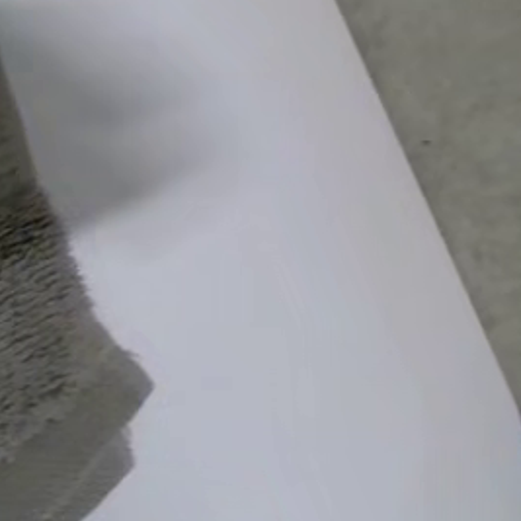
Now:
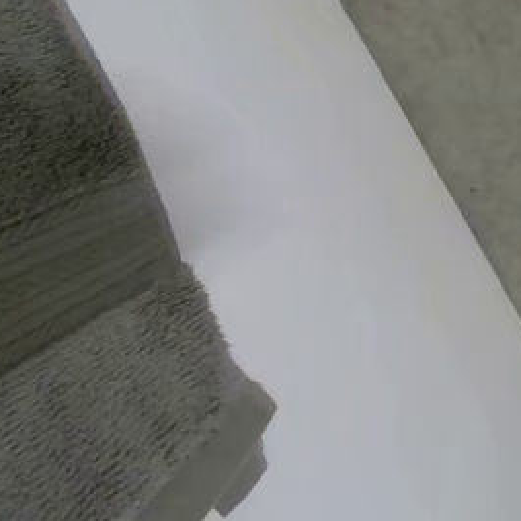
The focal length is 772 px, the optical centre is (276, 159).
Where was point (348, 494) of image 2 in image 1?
[243, 492]
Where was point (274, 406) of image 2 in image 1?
[149, 386]
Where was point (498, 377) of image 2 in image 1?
[435, 350]
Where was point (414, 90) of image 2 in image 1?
[371, 25]
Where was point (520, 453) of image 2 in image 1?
[451, 436]
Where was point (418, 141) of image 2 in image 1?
[370, 82]
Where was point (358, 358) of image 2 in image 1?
[273, 323]
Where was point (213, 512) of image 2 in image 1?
out of view
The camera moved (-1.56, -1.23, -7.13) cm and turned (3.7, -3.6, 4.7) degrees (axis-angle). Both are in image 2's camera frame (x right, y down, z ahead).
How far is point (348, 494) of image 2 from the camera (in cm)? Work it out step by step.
Same point in image 1: (243, 492)
Lens distortion: small
With the camera's turn undone = (243, 492) rotated by (-3.7, 3.6, -4.7) degrees = (322, 553)
Disparity in y = 553 - 494 = 59 px
Pixels from centre = 553 - 159 = 394 px
Depth = (focal length * move down - pixels from centre * move ahead) / disparity = (772 * (-1.23) - 394 * (-7.13)) / 59 = (-949.56 - (-2809.22)) / 59 = 1859.66 / 59 = 31.5 cm
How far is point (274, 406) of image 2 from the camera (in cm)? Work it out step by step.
Same point in image 1: (149, 386)
Lens distortion: small
With the camera's turn undone = (149, 386) rotated by (-3.7, 3.6, -4.7) degrees = (217, 447)
Disparity in x = 217 - 274 = -57 px
Pixels from centre = 217 - 276 = -59 px
Depth = (focal length * move right - pixels from centre * move ahead) / disparity = (772 * (-1.56) - (-59) * (-7.13)) / (-57) = (-1204.32 - 420.67) / (-57) = -1624.99 / (-57) = 28.5 cm
